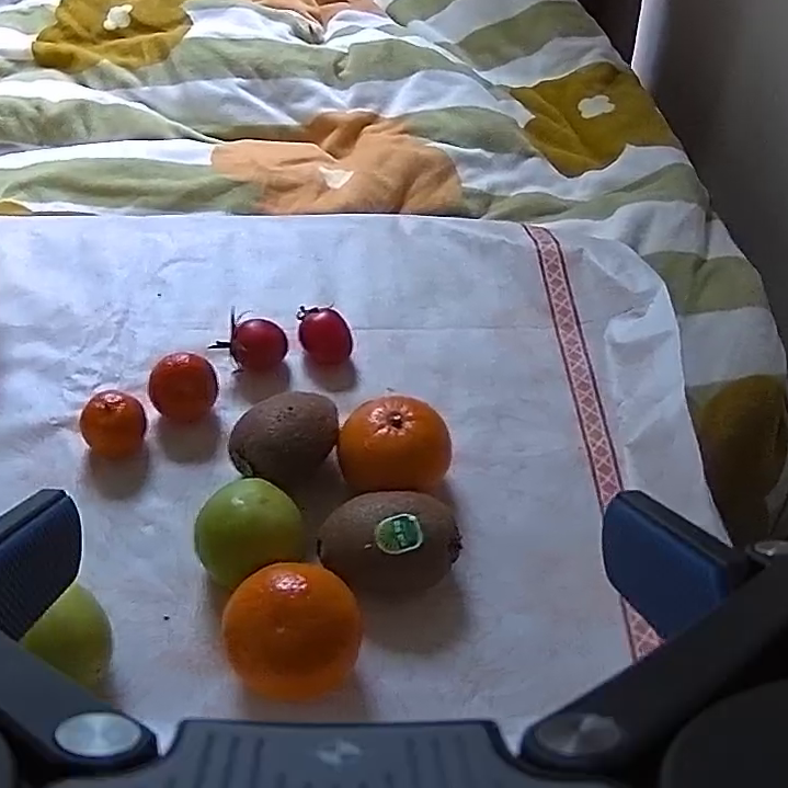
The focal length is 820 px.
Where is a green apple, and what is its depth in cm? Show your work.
Pixel: (247, 528)
Endpoints: (195, 550), (297, 508)
Size in pixels = sqrt((297 - 195)^2 + (550 - 508)^2) = 110 px
Real size ≈ 5.3 cm
Depth = focal length * real size / size in pixels = 820 * 5.3 / 110 = 39.5 cm
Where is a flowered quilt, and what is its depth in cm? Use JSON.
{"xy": [435, 72], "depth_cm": 103.5}
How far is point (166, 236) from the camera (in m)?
0.58
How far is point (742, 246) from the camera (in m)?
1.17
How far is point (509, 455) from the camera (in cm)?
44.9
